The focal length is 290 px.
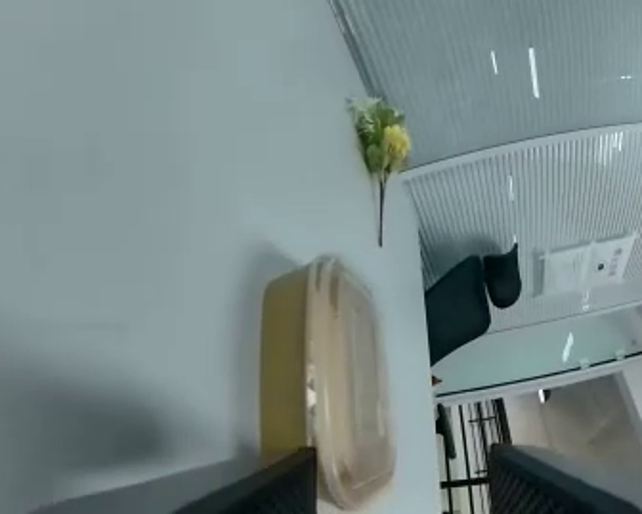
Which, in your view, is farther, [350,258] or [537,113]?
[537,113]

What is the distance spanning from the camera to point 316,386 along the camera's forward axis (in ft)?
0.463

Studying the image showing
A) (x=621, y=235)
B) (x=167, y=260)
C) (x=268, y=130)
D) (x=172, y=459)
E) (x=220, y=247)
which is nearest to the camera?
(x=172, y=459)

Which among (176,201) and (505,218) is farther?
(505,218)

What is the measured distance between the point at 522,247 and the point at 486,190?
35.2 centimetres

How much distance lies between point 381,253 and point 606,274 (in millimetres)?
1386

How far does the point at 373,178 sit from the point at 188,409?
0.563m

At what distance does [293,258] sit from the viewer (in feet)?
0.821

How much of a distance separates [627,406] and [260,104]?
133.49 inches

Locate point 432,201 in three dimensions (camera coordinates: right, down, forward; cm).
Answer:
(39.8, -21.6, 101.4)

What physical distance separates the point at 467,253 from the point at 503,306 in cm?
31.4

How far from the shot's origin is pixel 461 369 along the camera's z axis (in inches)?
75.97

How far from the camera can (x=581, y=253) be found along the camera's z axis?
3.160 ft

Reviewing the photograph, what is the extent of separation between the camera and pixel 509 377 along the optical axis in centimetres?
190.2

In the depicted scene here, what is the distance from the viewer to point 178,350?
0.436ft

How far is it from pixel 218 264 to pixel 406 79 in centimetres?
84.9

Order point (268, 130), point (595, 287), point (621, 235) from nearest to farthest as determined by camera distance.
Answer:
point (268, 130), point (621, 235), point (595, 287)

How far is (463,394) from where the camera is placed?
2.161m

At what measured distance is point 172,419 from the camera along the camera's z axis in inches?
4.53

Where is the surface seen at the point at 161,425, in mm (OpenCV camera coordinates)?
(-71, 66, 109)

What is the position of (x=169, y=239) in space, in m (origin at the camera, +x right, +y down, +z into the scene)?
(-0.077, -0.010, 0.151)

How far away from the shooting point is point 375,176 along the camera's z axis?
2.040ft

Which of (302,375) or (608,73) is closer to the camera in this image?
(302,375)
